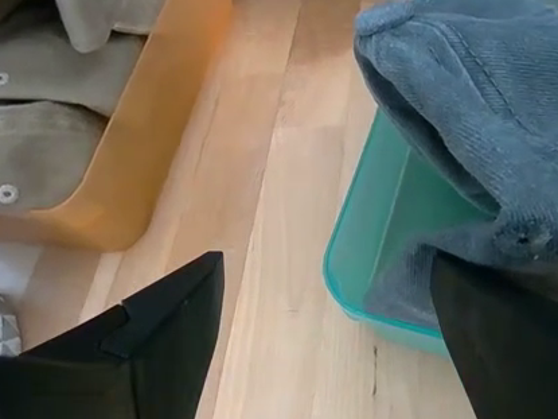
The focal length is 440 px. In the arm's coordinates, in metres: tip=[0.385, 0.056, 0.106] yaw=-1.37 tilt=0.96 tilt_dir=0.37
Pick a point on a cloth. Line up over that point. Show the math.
Cloth: pixel (8, 31)
Where the gripper would land: (370, 370)
Offset right in the image ≈ -0.162 m
Offset up in the image ≈ 0.151 m
Image right, in the arm's axes = (cos(yaw), sin(yaw)) = (cos(-1.37), sin(-1.37)) = (0.199, -0.980)
Image up, in the arm's axes = (-sin(yaw), cos(yaw)) = (0.980, 0.199)
Move = offset right · image right + offset up · image up = -0.162 · (0.199, -0.980) + 0.151 · (0.980, 0.199) = (0.116, 0.189) m
New position = tip + move = (0.385, 0.056) + (0.116, 0.189) = (0.501, 0.245) m
Length of the move = √(0.116² + 0.189²) = 0.222 m
Lined up before moving (within 0.02 m)? 0.222 ≥ 0.02, so no
